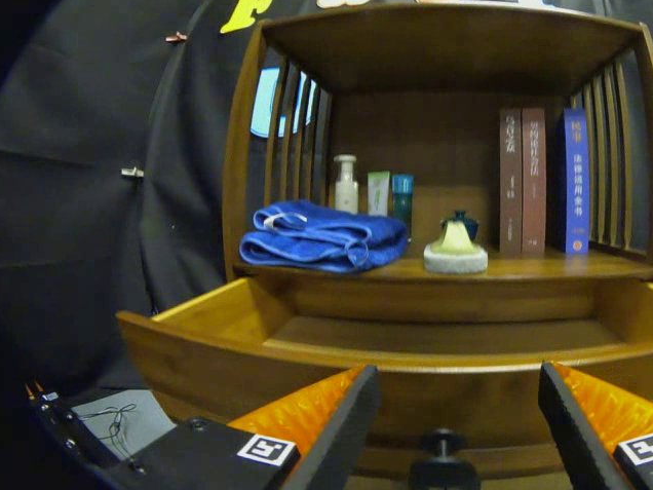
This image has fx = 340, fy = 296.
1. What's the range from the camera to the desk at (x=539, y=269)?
About 32.3 centimeters
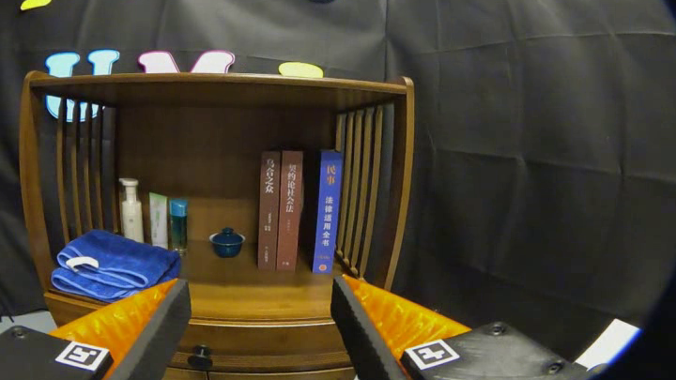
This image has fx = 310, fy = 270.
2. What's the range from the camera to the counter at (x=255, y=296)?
About 47.6 centimeters
